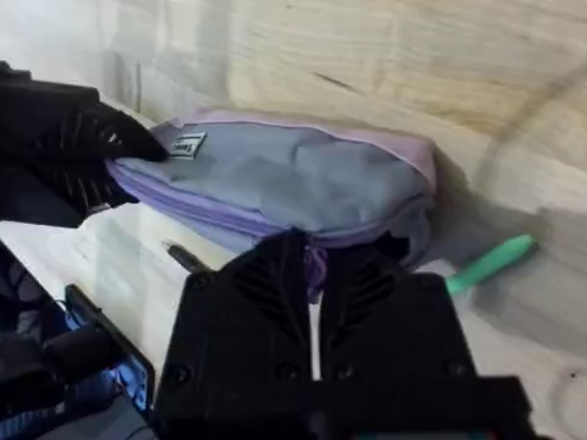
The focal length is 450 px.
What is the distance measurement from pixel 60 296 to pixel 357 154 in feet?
2.004

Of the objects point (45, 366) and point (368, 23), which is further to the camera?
point (45, 366)

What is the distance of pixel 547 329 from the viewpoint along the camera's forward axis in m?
0.226

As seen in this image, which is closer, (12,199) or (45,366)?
(12,199)

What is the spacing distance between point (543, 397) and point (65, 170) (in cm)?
31.1

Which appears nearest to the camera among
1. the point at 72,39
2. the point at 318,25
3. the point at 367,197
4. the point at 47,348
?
the point at 367,197

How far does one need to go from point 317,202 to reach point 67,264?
53.8 cm

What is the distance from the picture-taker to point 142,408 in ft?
1.832

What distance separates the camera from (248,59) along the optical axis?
0.319 meters

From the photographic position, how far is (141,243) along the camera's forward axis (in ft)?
1.595

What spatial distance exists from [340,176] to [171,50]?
0.232 metres

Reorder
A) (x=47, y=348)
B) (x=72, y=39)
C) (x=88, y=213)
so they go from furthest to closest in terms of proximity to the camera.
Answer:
(x=47, y=348), (x=72, y=39), (x=88, y=213)

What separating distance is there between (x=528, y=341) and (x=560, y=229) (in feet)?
0.214

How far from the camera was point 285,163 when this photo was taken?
23.2 cm

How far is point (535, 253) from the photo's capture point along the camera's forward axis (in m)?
0.221

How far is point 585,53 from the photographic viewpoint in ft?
0.616

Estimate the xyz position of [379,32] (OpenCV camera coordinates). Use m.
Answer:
(0.049, -0.106, 0.248)

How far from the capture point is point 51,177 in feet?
0.950

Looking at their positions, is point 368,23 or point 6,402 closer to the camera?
point 368,23

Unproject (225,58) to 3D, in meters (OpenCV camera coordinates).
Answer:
(-0.051, -0.121, 0.335)

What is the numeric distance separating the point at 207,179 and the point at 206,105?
140mm

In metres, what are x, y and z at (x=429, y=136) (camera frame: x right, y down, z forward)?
(0.075, -0.046, 0.244)

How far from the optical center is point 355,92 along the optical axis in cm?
26.8
